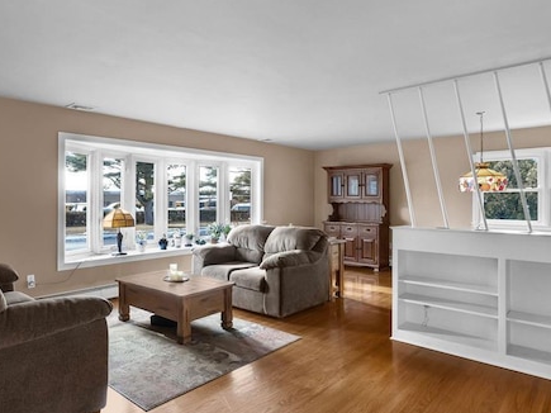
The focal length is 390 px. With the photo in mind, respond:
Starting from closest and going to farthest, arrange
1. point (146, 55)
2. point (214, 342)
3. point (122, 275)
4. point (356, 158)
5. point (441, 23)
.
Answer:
1. point (441, 23)
2. point (146, 55)
3. point (214, 342)
4. point (122, 275)
5. point (356, 158)

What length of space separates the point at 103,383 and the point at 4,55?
8.17ft

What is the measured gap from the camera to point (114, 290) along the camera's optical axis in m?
5.12

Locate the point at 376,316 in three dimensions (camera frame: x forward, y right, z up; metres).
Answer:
(4.32, 1.13, -1.22)

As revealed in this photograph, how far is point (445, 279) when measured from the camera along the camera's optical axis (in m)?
3.60

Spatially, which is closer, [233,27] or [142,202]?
[233,27]

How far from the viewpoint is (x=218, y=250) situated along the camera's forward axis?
519 cm

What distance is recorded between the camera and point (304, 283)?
178 inches

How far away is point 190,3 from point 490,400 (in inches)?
121

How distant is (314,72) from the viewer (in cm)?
333

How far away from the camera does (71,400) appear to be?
7.42 ft

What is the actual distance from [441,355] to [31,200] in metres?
4.46

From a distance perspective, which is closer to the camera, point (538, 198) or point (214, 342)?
point (214, 342)

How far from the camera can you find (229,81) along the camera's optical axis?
3.57 meters

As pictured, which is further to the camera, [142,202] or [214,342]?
[142,202]

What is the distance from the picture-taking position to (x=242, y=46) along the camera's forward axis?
9.01 feet

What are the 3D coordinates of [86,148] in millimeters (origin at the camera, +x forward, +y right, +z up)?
(5070, -2428, 750)

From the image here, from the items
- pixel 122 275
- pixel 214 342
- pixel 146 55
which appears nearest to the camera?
pixel 146 55

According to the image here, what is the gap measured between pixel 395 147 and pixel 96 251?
536cm

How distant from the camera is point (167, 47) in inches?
110

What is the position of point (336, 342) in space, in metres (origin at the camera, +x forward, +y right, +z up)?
(3.54, 0.56, -1.23)

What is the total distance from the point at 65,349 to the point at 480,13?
10.1 ft

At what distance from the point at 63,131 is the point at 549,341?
5.30 m
